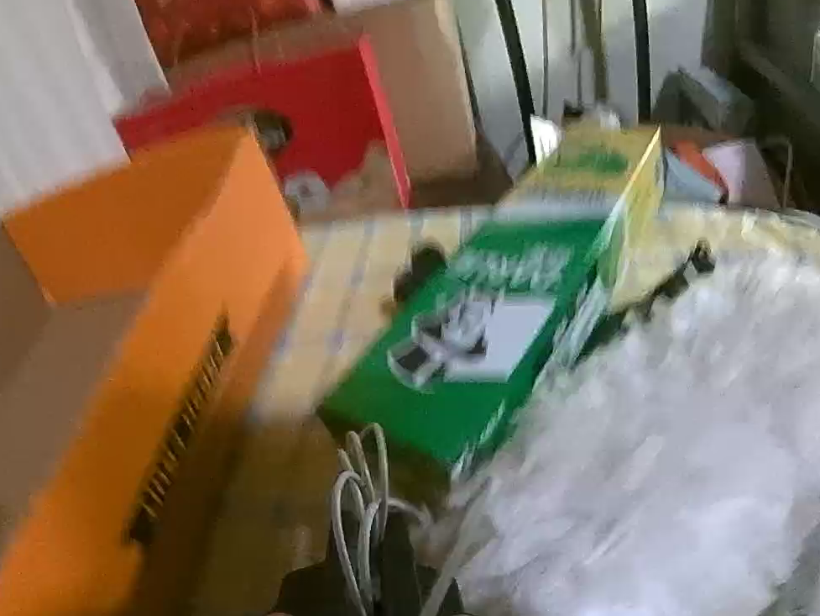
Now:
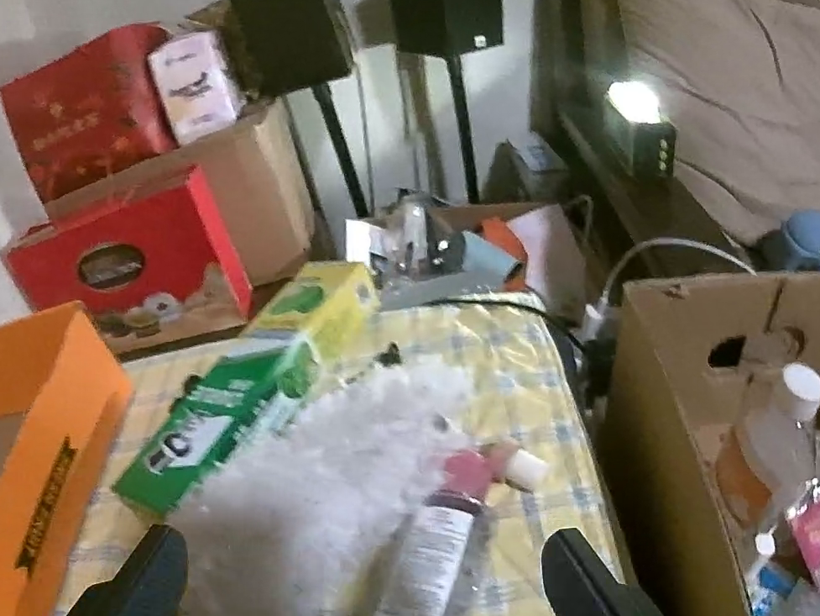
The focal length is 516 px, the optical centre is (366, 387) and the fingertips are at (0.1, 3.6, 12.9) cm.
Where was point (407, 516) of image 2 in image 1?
out of view
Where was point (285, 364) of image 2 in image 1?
[606, 238]
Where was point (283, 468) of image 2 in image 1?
[685, 391]
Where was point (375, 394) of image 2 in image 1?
[779, 299]
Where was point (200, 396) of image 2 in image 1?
[471, 267]
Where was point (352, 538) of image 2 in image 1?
[785, 517]
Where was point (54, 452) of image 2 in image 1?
[202, 337]
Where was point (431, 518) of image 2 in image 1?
out of view
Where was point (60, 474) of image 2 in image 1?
[209, 375]
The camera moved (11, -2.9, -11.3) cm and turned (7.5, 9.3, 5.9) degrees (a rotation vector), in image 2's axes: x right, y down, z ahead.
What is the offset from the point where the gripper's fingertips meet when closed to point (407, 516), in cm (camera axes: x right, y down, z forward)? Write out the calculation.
Match in image 1: out of view, so can't triangulate
Depth by eye ~ 24.2 cm
Right of the camera ~ 2.0 cm
Down from the camera ~ 6.2 cm
From the fingertips = (right, down, depth) - fingertips = (2.0, 6.2, 24.2) - (0.1, 3.6, 12.9) = (1.9, 2.6, 11.3) cm
Is that point where the fingertips would close? no
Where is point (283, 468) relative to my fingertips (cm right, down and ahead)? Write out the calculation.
Match in image 1: (685, 391)
Lens distortion: too large to triangulate
Depth by eye ~ 24.7 cm
Right of the camera = (x - centre x) * depth / focal length = (283 - 366) * 24.7 / 516 = -4.0 cm
Down from the camera = (y - centre y) * depth / focal length = (468 - 387) * 24.7 / 516 = 3.9 cm
From the fingertips = (right, down, depth) - fingertips = (-4.0, 3.9, 24.7) - (0.1, 3.6, 12.9) = (-4.1, 0.3, 11.8) cm
Is that point where the fingertips would close? no
